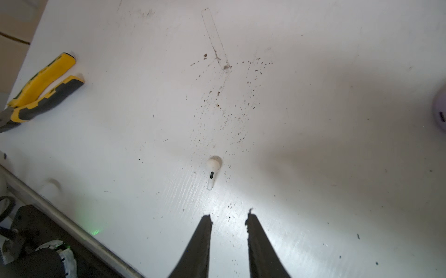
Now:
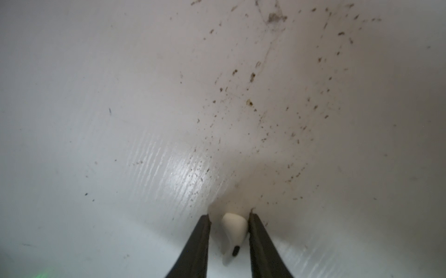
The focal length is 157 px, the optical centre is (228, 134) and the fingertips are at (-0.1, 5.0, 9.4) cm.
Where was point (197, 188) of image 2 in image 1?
[194, 150]
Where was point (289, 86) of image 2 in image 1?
[235, 96]
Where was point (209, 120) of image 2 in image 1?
[199, 115]
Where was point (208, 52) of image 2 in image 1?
[198, 85]
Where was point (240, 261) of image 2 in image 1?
[217, 185]
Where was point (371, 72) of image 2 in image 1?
[272, 85]
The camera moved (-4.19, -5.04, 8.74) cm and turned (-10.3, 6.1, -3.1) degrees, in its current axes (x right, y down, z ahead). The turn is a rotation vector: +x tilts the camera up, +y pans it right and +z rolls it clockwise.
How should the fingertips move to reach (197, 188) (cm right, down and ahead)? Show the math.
Match in image 1: (194, 150)
Lens distortion: small
With the camera's turn undone = (194, 150) rotated by (10.3, -6.1, 3.1) degrees = (176, 119)
Shift in y = 119 - 188 = -69 px
Pixels from centre = 119 - 134 = -15 px
Depth = (focal length * move down - pixels from centre * move ahead) / shift = (157 * (-5.04) - (-15) * 8.74) / (-69) = (-791.28 - (-131.1)) / (-69) = -660.18 / (-69) = 9.6 cm
Right of the camera ~ -1.9 cm
Down from the camera ~ 3.1 cm
From the fingertips = (right, down, depth) - fingertips = (-1.9, 3.1, 9.6) - (-0.1, 5.0, 9.4) = (-1.8, -1.9, 0.2) cm
Between the fingers? maybe
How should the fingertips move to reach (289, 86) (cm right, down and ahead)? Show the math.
Match in image 1: (235, 96)
Lens distortion: small
With the camera's turn undone = (235, 96) rotated by (10.3, -6.1, 3.1) degrees = (221, 64)
Shift in x = 221 - 289 = -68 px
Pixels from centre = 221 - 228 = -7 px
Depth = (focal length * move right - pixels from centre * move ahead) / shift = (157 * (-4.19) - (-7) * 8.74) / (-68) = (-657.83 - (-61.18)) / (-68) = -596.65 / (-68) = 8.8 cm
Right of the camera ~ 3.4 cm
Down from the camera ~ -2.5 cm
From the fingertips = (right, down, depth) - fingertips = (3.4, -2.5, 8.8) - (-0.1, 5.0, 9.4) = (3.5, -7.5, -0.6) cm
Between the fingers? no
